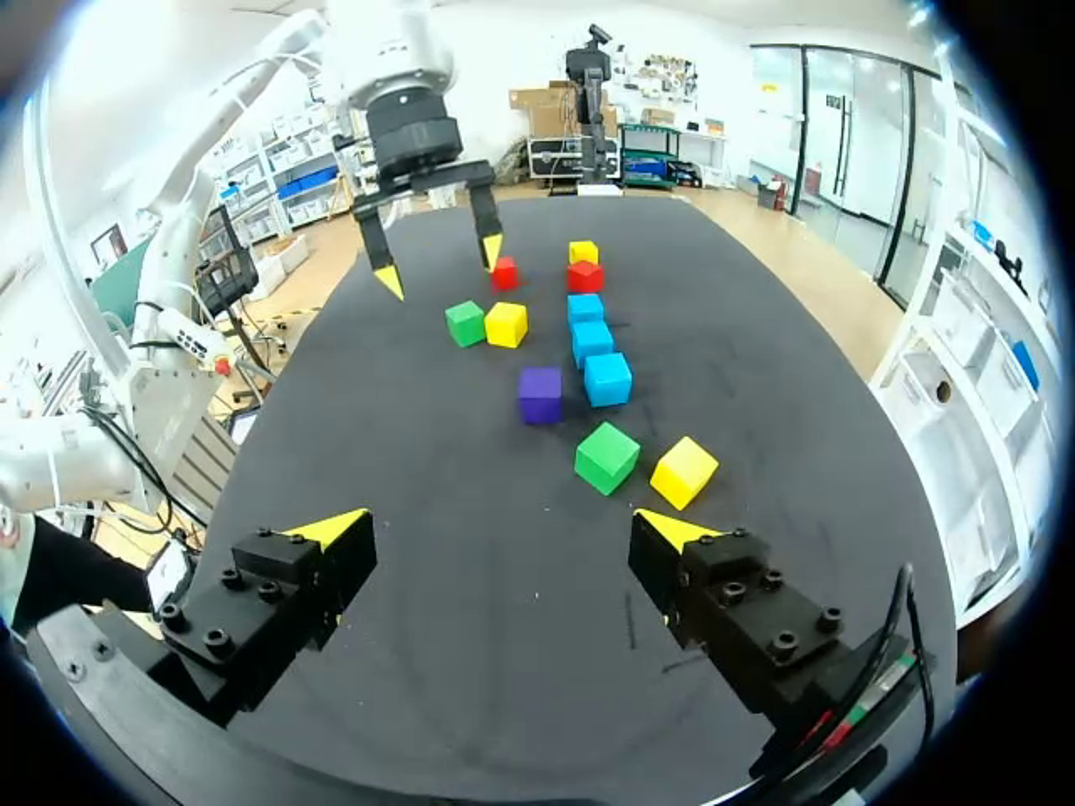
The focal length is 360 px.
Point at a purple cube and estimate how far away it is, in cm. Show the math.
Position in the image: (540, 382)
Opposite edges: (540, 368), (540, 423)
Size in the image = 423 − 368 = 55 px
Actual size ≈ 4.2 cm
Depth = focal length × actual size ÷ size in the image = 360 × 4.2 ÷ 55 = 27.5 cm
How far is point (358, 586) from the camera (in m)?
0.087
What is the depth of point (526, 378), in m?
0.264
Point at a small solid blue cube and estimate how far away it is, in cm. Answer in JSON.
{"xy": [607, 378], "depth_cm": 25.9}
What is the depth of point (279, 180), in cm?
317.4
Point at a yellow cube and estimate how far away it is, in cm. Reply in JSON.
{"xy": [684, 469], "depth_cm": 19.6}
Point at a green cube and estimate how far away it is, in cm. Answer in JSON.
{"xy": [607, 457], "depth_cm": 21.1}
